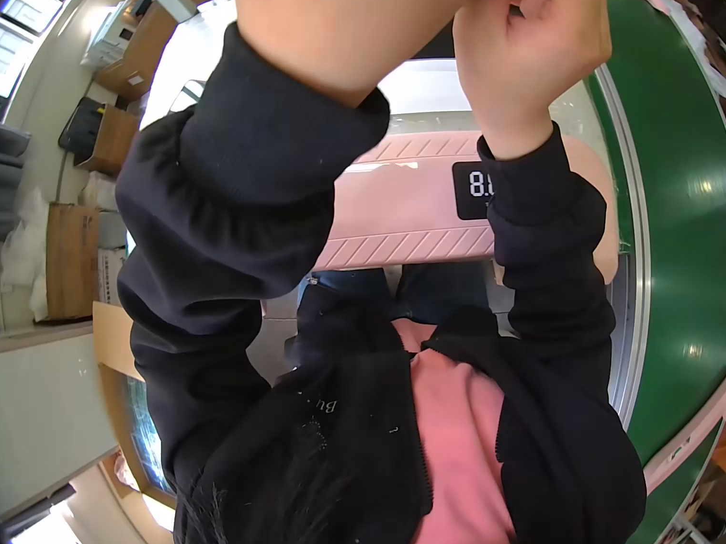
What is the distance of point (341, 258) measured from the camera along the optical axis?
29.1 cm

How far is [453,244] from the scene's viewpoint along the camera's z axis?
0.278 metres

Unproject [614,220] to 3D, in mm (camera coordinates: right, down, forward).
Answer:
(308, -64, 260)

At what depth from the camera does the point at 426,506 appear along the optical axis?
0.454 ft

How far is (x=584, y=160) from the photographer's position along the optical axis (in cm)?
25.0

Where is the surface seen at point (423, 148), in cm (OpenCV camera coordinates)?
(5.9, -12.3, 27.1)

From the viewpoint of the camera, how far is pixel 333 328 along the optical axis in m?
0.434

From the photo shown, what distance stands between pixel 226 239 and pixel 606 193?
382 millimetres

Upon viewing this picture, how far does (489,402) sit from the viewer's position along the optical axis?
0.731 ft

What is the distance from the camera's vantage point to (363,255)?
0.289 meters

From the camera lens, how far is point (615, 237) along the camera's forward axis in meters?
0.261

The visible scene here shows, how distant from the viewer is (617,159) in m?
0.293

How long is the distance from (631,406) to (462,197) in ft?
1.525

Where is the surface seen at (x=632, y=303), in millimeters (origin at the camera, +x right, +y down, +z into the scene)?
(408, 49, 305)

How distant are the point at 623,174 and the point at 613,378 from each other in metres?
0.330
